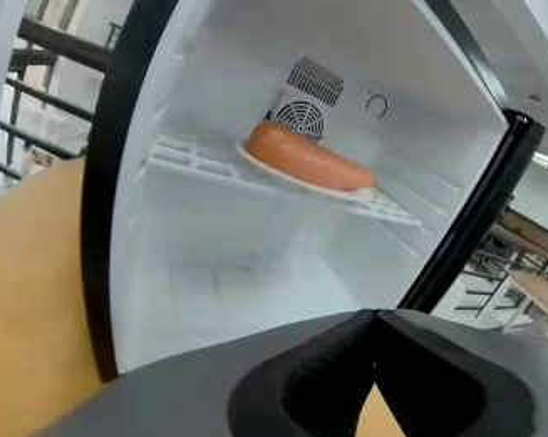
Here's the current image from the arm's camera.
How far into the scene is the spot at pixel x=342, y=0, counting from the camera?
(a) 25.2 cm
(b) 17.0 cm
b

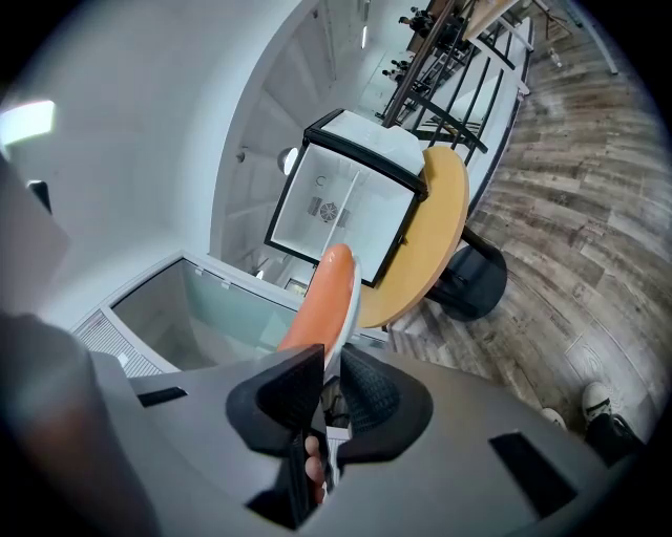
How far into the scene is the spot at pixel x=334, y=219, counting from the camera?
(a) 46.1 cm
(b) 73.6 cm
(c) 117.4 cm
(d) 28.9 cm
b

